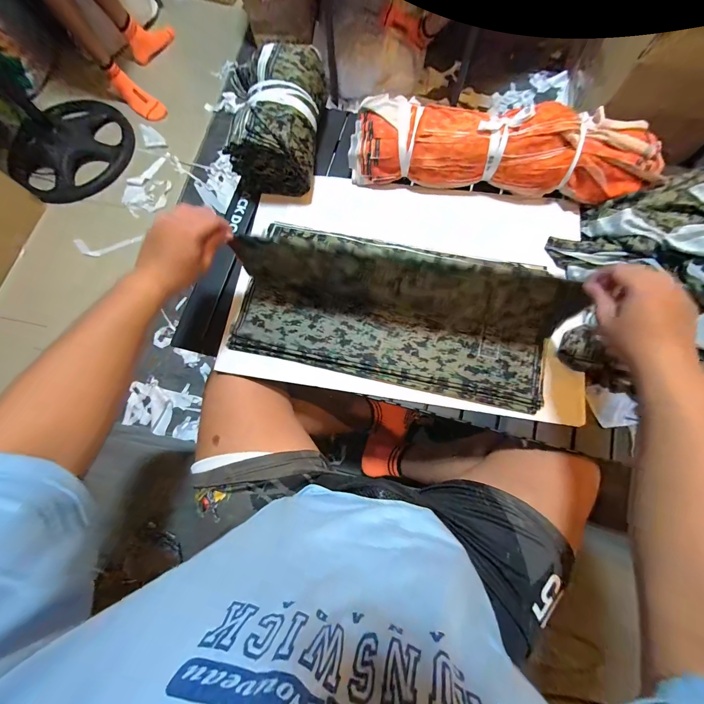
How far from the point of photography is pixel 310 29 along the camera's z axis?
4.097 feet

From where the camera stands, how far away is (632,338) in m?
0.33

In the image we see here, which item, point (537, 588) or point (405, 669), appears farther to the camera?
point (537, 588)

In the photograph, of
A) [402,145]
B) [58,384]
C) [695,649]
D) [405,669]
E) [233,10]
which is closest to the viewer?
[405,669]

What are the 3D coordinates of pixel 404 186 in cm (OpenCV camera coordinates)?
(10.7, -34.0, 63.0)

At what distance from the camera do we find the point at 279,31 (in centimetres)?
126.7

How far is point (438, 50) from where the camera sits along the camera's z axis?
1.28m

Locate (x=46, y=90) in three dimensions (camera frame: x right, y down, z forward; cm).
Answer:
(-134.3, -115.1, 135.2)

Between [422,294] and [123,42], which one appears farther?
[123,42]

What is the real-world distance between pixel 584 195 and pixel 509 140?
7.04 inches

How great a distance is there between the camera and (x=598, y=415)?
0.49 metres

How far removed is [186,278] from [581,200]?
2.276ft

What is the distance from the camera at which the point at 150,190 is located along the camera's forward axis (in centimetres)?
119.2

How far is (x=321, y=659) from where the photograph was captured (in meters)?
0.17

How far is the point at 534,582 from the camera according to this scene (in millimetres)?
406

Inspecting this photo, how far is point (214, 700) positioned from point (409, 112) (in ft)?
2.41

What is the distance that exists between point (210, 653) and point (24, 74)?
81.76 inches

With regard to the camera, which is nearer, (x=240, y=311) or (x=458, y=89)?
(x=240, y=311)

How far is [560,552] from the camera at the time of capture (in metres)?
0.43

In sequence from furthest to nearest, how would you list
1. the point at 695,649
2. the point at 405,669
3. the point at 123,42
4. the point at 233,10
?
the point at 233,10 → the point at 123,42 → the point at 695,649 → the point at 405,669

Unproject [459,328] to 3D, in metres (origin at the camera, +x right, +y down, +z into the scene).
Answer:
(0.188, -0.040, 0.537)

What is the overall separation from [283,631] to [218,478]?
0.34 metres

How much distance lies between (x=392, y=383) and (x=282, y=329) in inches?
8.43
